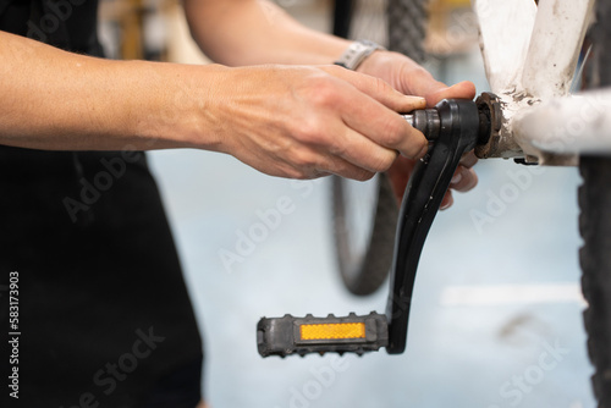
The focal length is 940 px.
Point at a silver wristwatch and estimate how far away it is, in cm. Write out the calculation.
Pixel: (357, 54)
Opposite edges: (335, 64), (379, 44)
Apparent size = √((379 - 335)² + (64 - 44)²) = 48 px
Actual size ≈ 4.2 cm
Distance = focal length × actual size / apparent size = 940 × 4.2 / 48 = 82.2 cm
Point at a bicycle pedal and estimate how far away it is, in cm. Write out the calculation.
Pixel: (321, 335)
Opposite edges: (257, 337), (387, 331)
Apparent size = √((387 - 257)² + (337 - 331)²) = 130 px
Actual size ≈ 9.8 cm
Distance = focal length × actual size / apparent size = 940 × 9.8 / 130 = 70.9 cm
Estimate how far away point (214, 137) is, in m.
0.658
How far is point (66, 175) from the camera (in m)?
0.831
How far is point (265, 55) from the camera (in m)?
0.889
